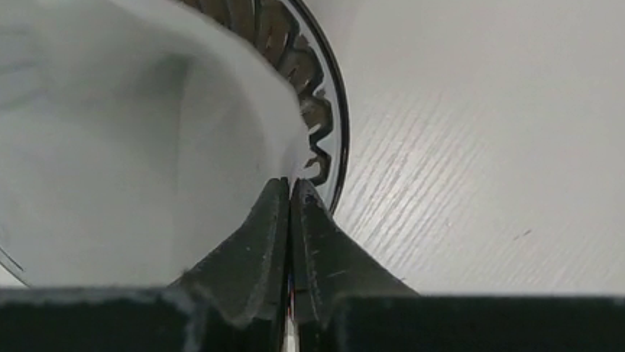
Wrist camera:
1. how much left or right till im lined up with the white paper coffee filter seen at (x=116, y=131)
I'd say 5.2 centimetres left.
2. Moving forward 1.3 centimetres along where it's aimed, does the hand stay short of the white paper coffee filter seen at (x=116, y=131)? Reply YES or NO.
YES
